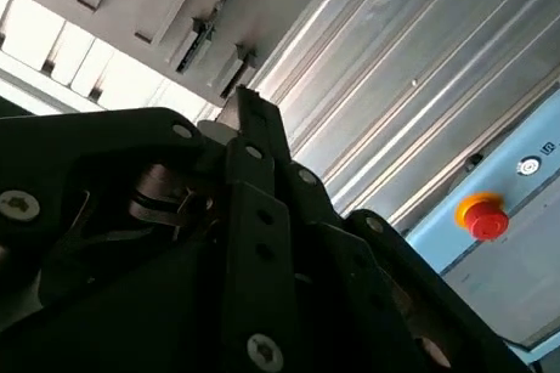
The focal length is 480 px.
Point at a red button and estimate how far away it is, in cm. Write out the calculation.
Position in the image: (487, 222)
Edge pixels: (474, 205), (499, 237)
Size in pixels = sqrt((499 - 474)^2 + (237 - 205)^2) = 41 px
Real size: about 3.0 cm
Depth = focal length * real size / size in pixels = 480 * 3.0 / 41 = 35.1 cm
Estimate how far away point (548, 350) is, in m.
0.47
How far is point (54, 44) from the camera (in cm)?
35.5
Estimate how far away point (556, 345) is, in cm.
46.6
